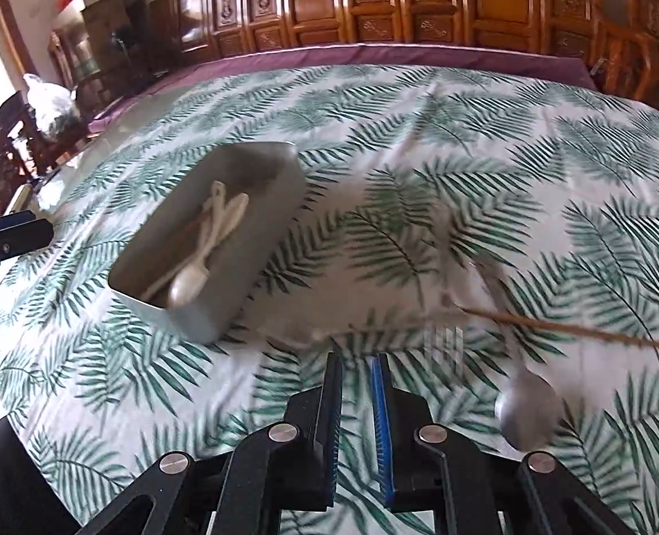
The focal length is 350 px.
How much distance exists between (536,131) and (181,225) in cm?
44.3

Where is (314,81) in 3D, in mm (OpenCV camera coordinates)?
(-32, -347, 590)

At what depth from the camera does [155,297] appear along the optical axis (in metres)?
0.31

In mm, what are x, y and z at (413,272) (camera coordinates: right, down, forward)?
(66, 4, 273)

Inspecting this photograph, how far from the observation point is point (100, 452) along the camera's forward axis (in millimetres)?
218

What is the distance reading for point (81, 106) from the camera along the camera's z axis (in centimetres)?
128.8

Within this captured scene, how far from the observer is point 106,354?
0.28 metres

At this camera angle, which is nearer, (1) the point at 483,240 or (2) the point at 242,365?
(2) the point at 242,365

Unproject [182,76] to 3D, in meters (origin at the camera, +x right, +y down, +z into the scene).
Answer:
(-0.704, -0.896, 1.369)

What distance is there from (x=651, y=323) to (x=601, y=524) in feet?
0.84

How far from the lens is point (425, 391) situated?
0.21 metres

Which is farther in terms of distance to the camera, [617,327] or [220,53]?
[220,53]

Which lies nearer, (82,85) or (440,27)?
(440,27)

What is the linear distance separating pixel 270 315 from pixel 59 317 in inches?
11.49

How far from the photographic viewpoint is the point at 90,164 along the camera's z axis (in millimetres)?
626

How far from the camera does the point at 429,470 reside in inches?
2.68

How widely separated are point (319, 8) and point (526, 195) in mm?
1255

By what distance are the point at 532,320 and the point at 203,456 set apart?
0.25 m

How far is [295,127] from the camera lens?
0.47 metres

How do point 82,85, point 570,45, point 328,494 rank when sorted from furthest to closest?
point 82,85
point 570,45
point 328,494

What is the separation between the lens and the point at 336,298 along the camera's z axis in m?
0.27

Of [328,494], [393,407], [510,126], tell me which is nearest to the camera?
[328,494]

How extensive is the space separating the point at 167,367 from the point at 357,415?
16.1 centimetres
